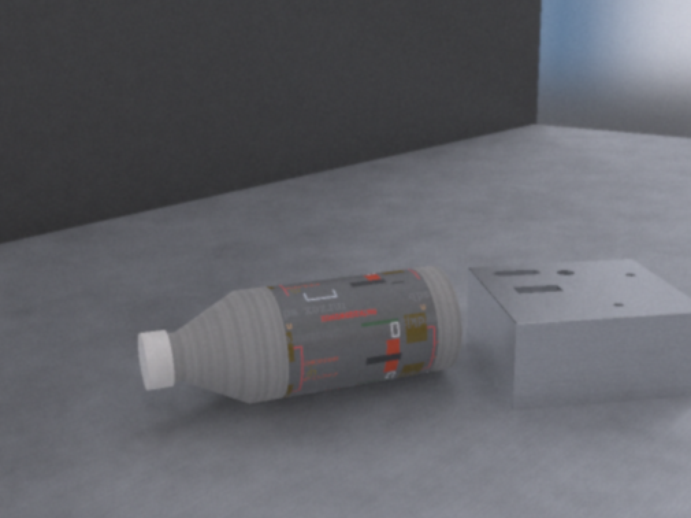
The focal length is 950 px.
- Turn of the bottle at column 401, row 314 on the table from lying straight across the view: 20°
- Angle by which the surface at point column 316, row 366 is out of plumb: 11°
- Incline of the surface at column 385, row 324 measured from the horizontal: 68°
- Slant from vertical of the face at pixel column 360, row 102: 0°
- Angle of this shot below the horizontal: 15°
